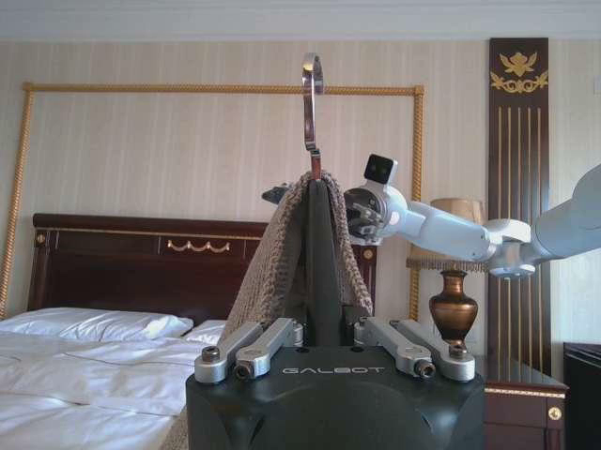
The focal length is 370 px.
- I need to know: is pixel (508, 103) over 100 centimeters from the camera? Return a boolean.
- true
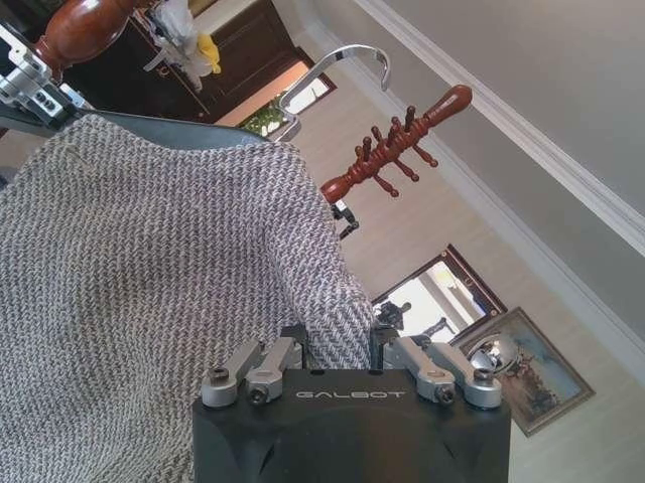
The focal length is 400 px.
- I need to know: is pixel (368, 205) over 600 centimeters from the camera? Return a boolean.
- false
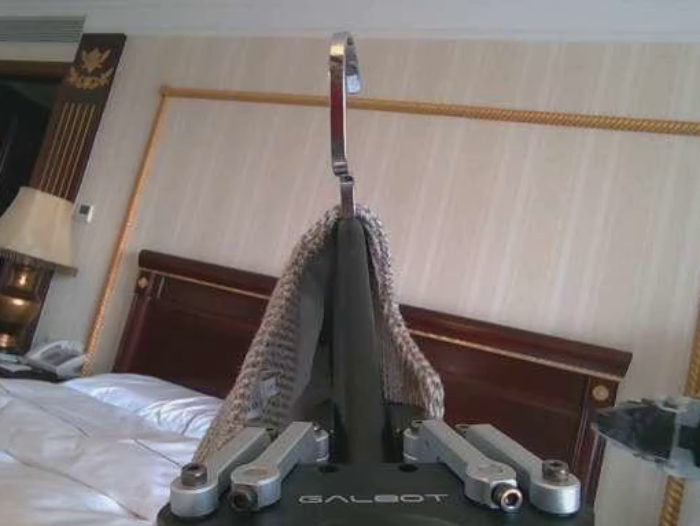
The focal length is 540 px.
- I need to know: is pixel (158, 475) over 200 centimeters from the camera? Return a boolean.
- false
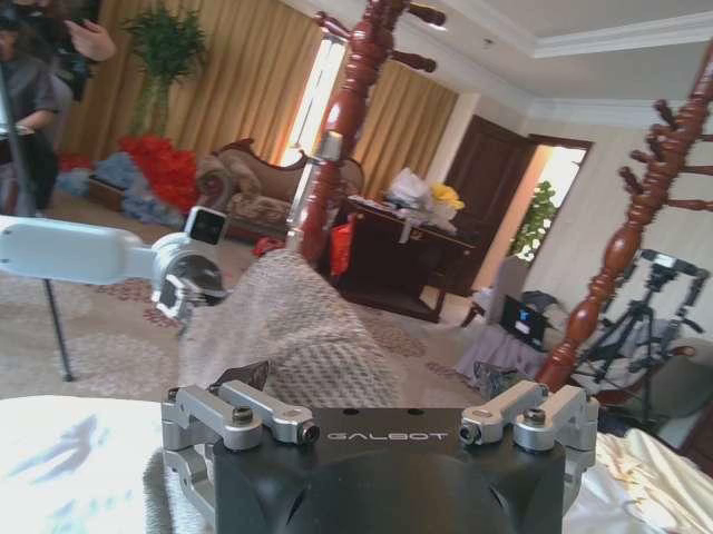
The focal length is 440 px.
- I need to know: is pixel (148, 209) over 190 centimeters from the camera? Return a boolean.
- true
